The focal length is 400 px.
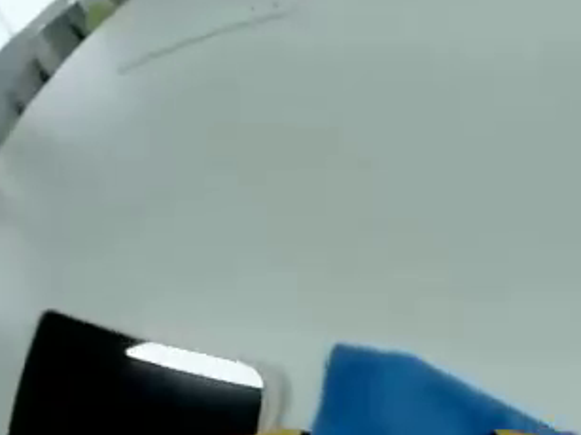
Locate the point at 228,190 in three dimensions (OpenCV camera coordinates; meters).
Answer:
(-0.041, -0.018, 0.261)

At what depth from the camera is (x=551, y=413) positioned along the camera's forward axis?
0.114 m

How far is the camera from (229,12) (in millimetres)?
488

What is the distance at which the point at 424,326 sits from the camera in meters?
0.158

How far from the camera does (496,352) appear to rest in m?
0.138

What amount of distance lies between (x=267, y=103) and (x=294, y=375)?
210 millimetres

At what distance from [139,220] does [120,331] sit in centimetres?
9.1

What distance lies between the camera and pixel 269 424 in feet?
0.514

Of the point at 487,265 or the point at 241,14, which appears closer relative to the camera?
the point at 487,265

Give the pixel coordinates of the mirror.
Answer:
(110, 418)

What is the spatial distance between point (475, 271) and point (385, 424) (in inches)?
3.14

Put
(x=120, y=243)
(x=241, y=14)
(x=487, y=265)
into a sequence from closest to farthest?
1. (x=487, y=265)
2. (x=120, y=243)
3. (x=241, y=14)

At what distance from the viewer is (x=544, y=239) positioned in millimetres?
156

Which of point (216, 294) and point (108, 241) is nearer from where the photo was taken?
point (216, 294)

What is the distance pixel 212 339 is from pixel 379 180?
0.123 meters

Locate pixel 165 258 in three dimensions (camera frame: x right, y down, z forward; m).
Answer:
(-0.082, 0.025, 0.250)

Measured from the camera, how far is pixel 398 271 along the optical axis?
0.585 feet

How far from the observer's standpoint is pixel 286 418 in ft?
0.518
